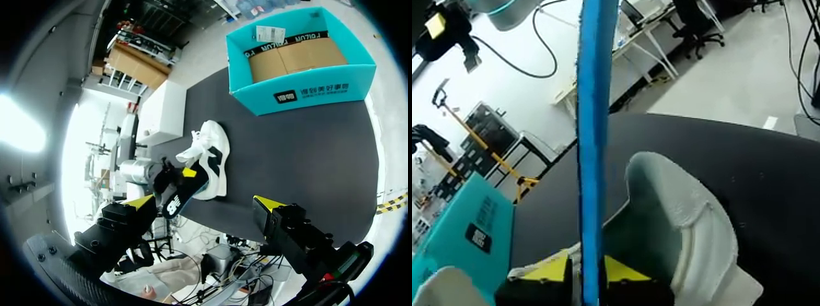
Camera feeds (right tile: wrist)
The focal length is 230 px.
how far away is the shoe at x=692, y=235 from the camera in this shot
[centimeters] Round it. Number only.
10
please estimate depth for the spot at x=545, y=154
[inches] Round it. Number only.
121
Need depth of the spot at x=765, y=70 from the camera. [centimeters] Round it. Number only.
163
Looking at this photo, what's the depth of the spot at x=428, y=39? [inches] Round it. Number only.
10
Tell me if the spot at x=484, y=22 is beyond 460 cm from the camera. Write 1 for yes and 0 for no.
0
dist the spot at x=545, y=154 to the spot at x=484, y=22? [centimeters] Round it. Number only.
210
